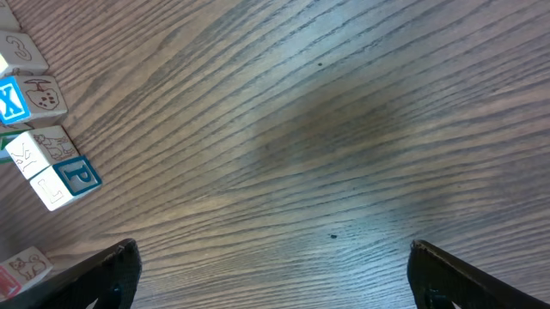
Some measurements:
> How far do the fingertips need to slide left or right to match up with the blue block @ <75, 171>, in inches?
For the blue block @ <75, 171>: 6.3 in to the left.
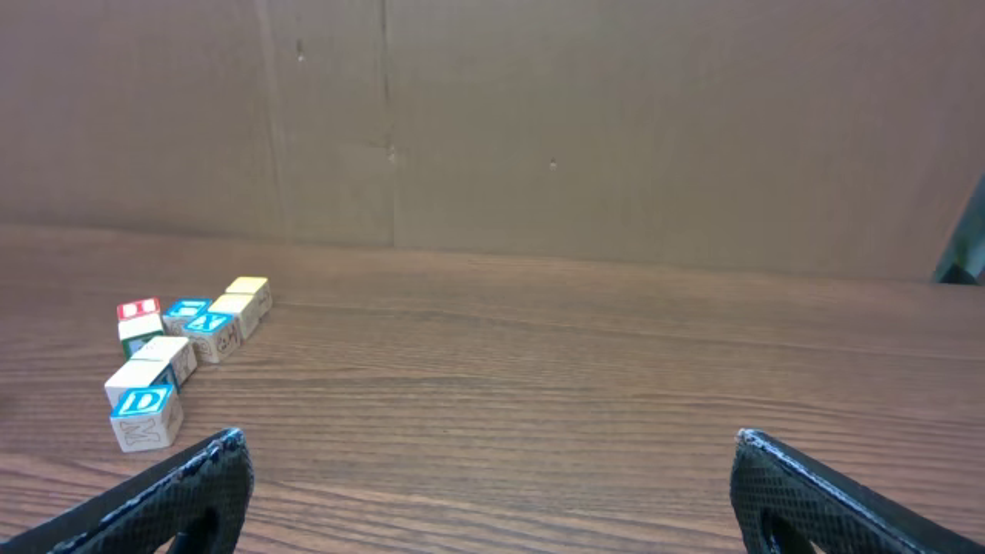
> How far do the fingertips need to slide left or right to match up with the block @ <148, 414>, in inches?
For the block @ <148, 414>: 8.6 in to the left.
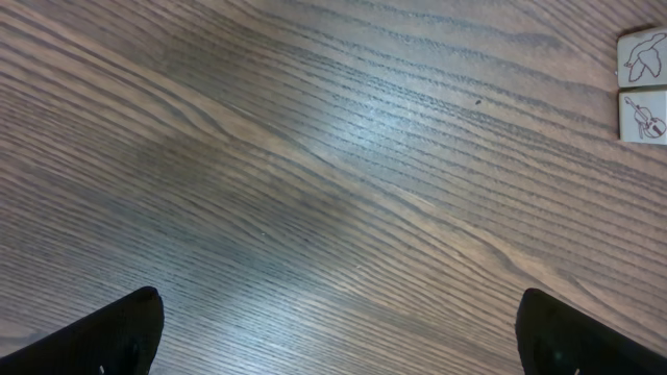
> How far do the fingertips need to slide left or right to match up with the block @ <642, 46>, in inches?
For the block @ <642, 46>: 6.7 in to the right.
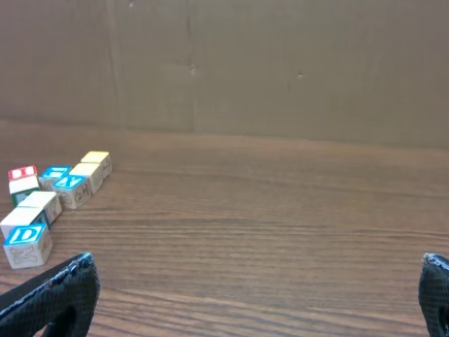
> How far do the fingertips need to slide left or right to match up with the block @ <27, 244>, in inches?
For the block @ <27, 244>: 8.7 in to the left.
